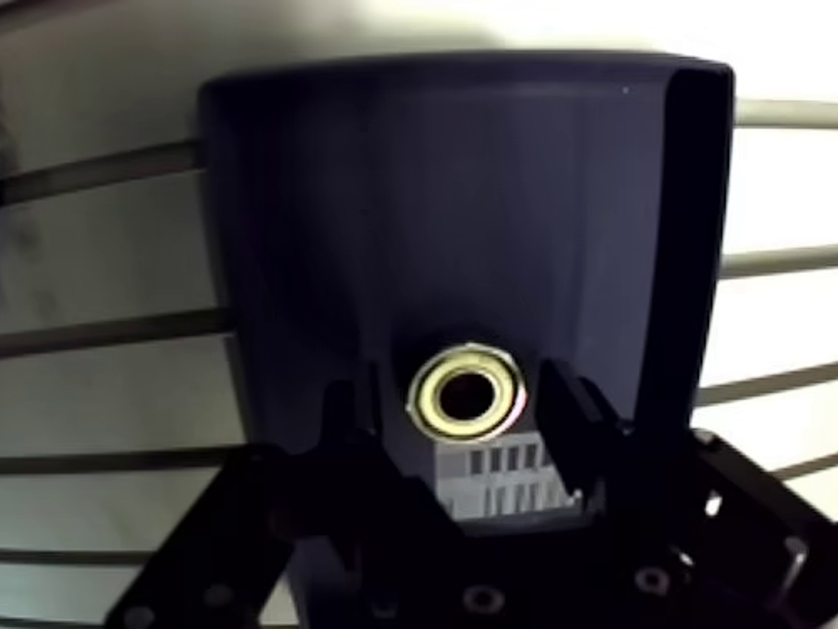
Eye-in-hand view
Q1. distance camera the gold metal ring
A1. Around 183 mm.

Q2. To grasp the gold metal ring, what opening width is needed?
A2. Around 35 mm.

